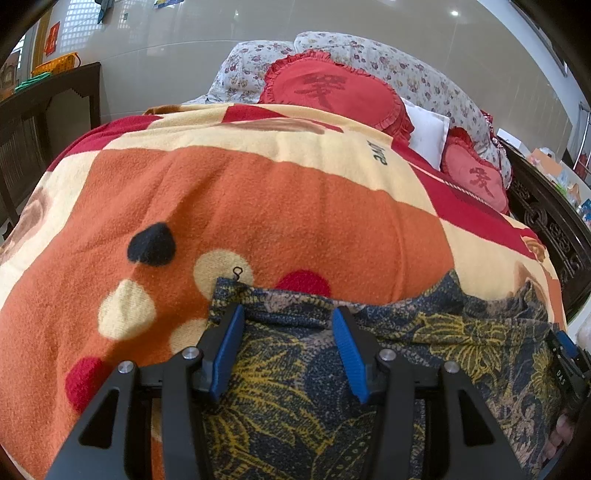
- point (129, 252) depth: 9.3cm.
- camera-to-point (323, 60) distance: 47.6cm.
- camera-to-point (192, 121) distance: 22.3cm.
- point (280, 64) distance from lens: 51.7cm.
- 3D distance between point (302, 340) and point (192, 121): 26.3cm.
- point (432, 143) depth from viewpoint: 52.7cm.
